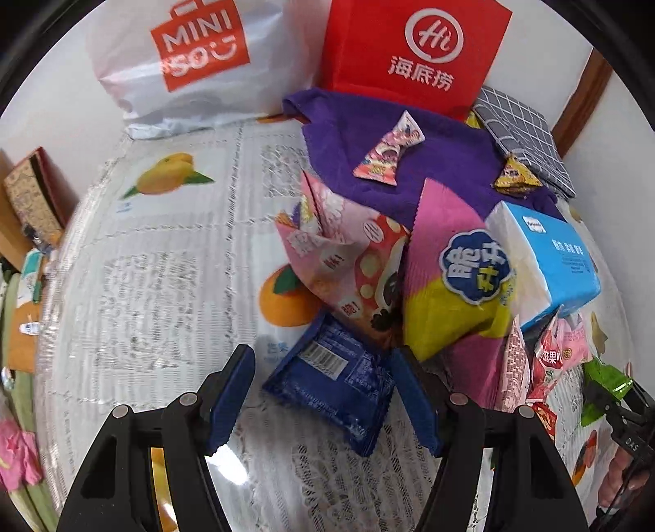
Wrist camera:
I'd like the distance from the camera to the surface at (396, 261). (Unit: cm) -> The depth of the surface at (396, 261) is 11.0 cm.
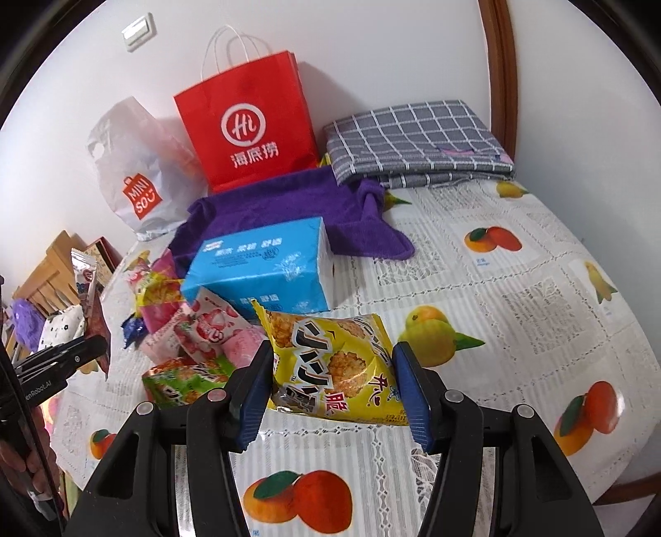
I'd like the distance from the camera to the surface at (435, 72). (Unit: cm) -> The depth of the surface at (435, 72) is 39.2 cm.
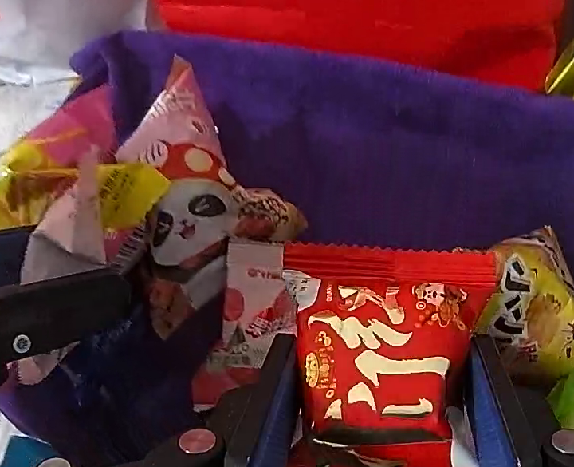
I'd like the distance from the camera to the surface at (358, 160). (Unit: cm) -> The depth of the surface at (358, 160) is 22.7 cm.
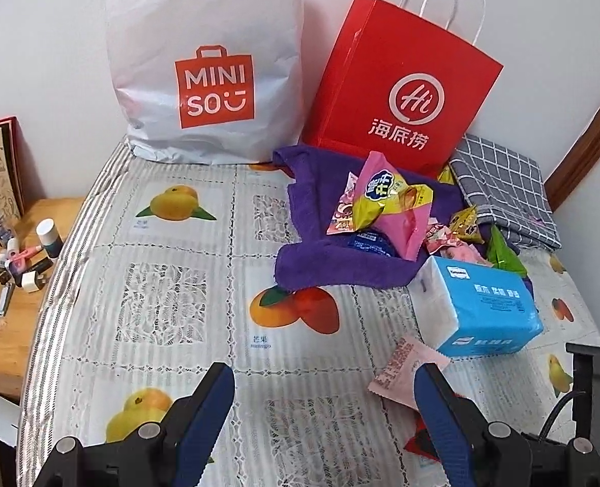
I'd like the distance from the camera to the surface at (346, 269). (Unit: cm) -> The depth of the surface at (346, 269) is 30.3 cm.
